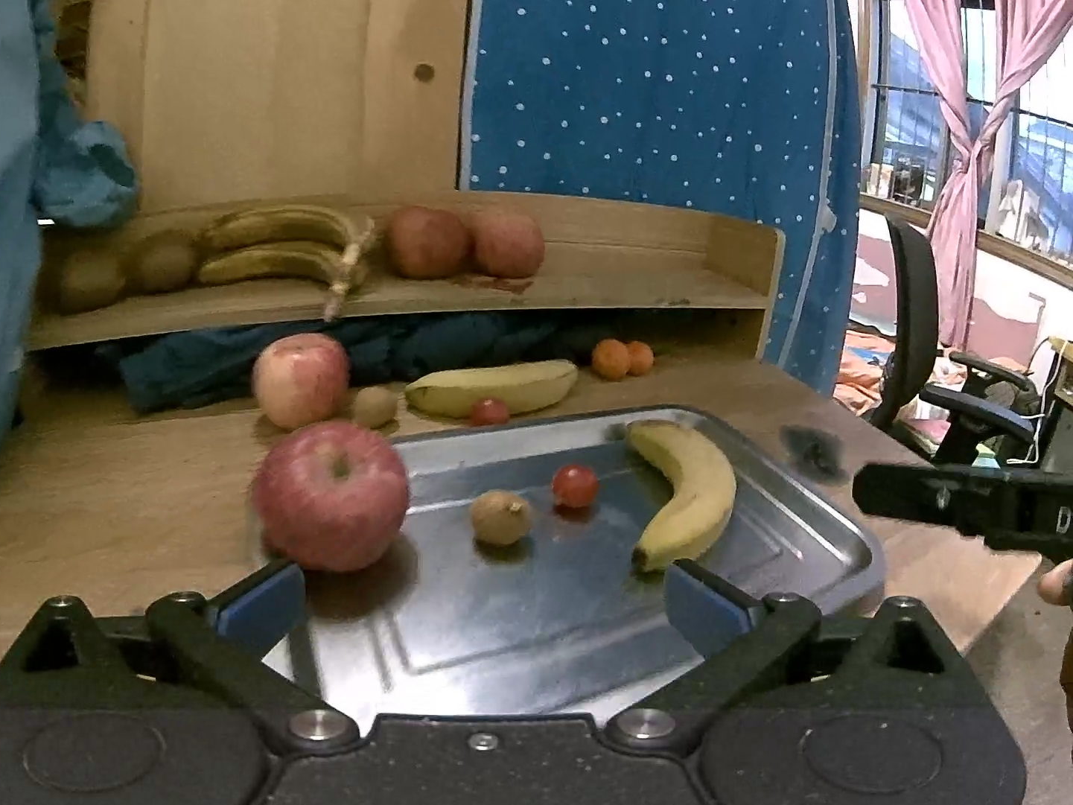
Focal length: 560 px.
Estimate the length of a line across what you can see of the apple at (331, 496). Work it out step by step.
Physical size ~ 6.5 cm
Endpoints: (257, 470), (402, 522)
Apparent size = sqrt((402 - 257)**2 + (522 - 470)**2) = 154 px
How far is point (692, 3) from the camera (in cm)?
41.4
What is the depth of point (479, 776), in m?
0.050
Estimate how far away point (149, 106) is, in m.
0.360
